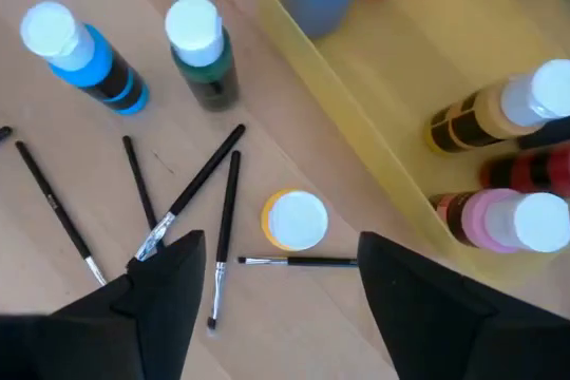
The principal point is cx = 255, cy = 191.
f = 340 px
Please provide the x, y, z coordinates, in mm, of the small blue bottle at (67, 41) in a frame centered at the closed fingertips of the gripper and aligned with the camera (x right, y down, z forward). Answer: (-102, -90, 58)
